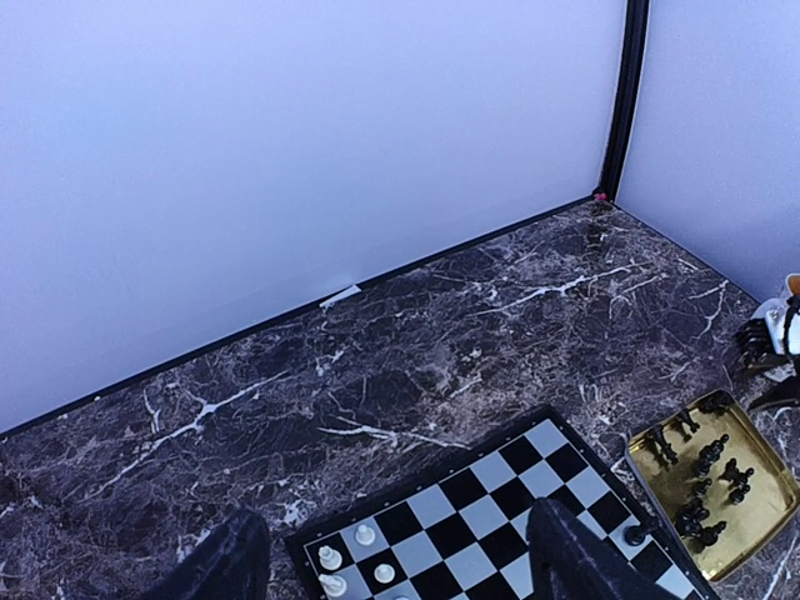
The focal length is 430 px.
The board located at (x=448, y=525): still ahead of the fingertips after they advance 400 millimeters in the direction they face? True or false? false
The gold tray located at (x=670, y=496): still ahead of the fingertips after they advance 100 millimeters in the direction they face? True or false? true
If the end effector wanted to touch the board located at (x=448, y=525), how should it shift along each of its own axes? right 1.8 inches, then down 8.4 inches, then forward 6.1 inches
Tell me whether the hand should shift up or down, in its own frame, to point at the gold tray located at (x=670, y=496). down
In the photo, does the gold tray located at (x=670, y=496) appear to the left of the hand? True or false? false
